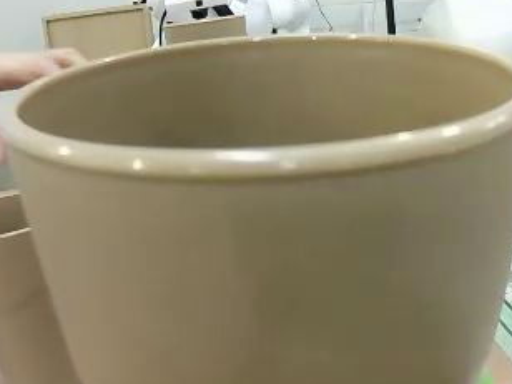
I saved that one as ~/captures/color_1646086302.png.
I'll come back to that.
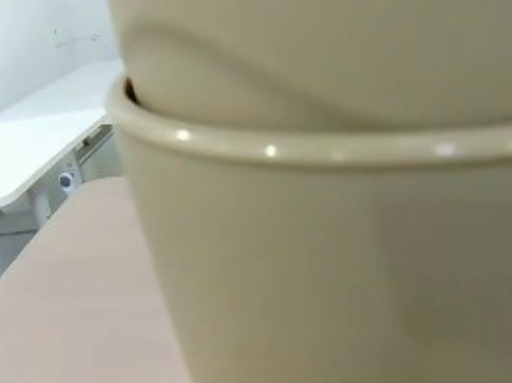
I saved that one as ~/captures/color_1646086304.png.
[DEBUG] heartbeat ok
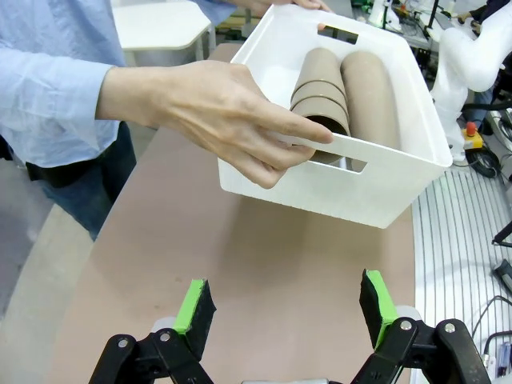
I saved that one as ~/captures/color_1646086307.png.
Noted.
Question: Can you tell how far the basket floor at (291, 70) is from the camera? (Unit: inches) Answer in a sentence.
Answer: The depth is 19.6 inches.

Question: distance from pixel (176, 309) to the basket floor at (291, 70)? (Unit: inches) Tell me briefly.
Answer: About 18.2 inches, straight-line.

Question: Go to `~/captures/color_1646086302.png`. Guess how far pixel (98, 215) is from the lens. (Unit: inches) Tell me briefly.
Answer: Looks like 2.5 inches.

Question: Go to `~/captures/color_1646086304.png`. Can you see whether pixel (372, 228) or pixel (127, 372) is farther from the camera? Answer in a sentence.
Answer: My answer is pixel (127, 372).

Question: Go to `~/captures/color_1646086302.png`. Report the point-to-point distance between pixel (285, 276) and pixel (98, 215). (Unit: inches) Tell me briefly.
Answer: Estimated: 0.8 inches.

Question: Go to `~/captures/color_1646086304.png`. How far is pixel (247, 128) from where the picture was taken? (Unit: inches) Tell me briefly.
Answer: Estimated at 2.5 inches.

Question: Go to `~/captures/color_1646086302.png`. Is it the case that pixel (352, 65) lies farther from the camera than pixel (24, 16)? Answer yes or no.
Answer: No

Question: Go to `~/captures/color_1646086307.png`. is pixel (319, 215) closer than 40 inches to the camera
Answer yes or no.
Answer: Yes

